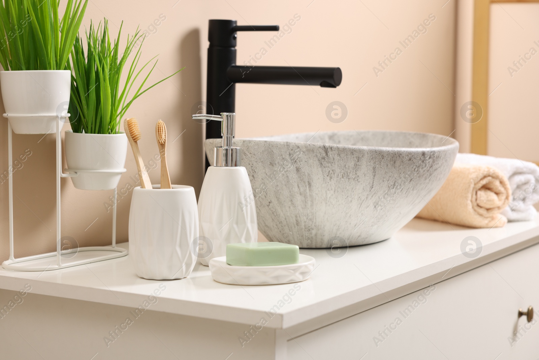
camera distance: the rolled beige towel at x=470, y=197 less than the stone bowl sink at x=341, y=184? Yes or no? No
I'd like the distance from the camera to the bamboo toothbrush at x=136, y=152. 99.2 cm
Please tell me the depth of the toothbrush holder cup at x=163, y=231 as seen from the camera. 92.8 cm
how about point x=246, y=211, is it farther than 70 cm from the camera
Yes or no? Yes
